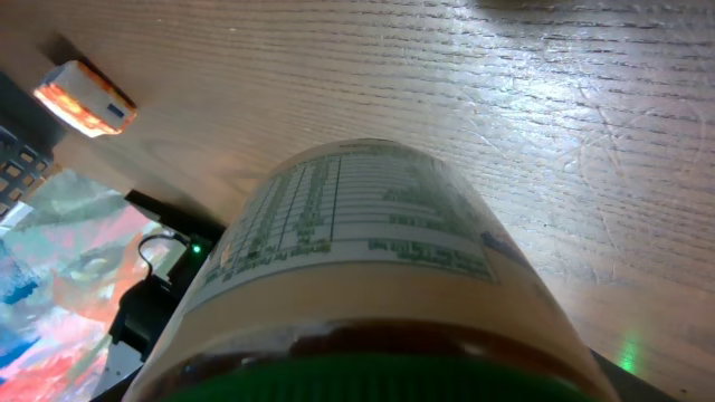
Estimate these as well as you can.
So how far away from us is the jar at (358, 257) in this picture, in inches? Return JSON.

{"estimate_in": 2.3}

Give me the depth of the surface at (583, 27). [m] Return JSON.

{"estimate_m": 0.091}

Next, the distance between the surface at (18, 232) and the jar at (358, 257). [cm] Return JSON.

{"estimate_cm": 105.4}

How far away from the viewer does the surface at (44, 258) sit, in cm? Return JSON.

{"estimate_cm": 85.6}

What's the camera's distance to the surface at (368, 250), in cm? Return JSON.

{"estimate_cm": 6.0}

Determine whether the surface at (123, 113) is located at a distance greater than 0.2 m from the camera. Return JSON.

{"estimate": true}

